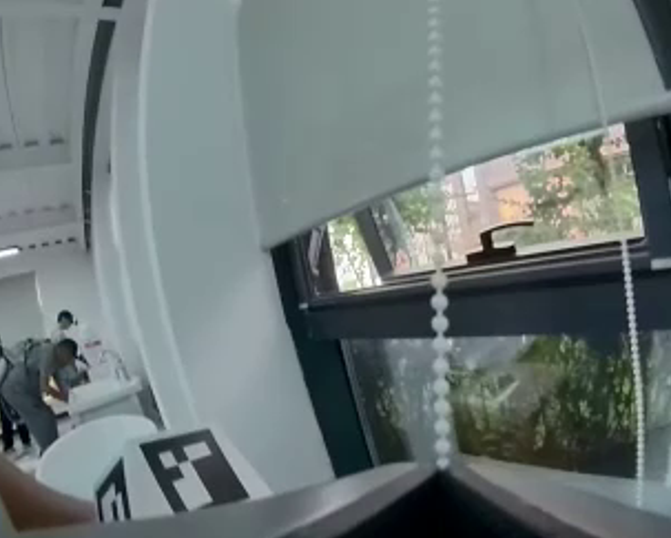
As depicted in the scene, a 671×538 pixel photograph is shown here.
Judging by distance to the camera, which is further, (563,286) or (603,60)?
(563,286)

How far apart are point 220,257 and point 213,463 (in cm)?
56.0

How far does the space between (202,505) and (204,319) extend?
54.6cm

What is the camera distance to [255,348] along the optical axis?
719mm

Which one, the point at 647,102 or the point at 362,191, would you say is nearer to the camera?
the point at 647,102

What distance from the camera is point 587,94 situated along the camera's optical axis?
9.96 inches

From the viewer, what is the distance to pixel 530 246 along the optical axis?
0.561 metres

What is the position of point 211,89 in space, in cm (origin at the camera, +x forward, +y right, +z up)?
(72.5, -28.7, 38.8)

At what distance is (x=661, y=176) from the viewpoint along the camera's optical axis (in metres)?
0.227

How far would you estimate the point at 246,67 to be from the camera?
750 mm

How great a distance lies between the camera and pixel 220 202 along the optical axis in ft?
2.356

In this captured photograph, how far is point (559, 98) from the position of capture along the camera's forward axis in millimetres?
276

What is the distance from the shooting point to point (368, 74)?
48.2cm

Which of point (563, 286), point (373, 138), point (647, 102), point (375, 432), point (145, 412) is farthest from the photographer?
point (145, 412)

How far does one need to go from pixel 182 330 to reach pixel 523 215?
0.687 meters

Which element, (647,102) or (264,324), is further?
(264,324)

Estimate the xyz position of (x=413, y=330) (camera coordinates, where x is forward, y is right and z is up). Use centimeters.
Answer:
(53.4, 12.4, -10.2)

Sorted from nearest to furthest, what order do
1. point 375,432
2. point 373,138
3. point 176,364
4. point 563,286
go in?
point 563,286
point 373,138
point 176,364
point 375,432

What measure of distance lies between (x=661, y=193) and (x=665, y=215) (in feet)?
0.079

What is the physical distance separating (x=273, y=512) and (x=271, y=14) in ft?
2.801

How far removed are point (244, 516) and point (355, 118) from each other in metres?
0.534

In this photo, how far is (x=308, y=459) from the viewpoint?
0.740 m

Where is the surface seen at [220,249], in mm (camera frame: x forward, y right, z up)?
(707, -234, 41)
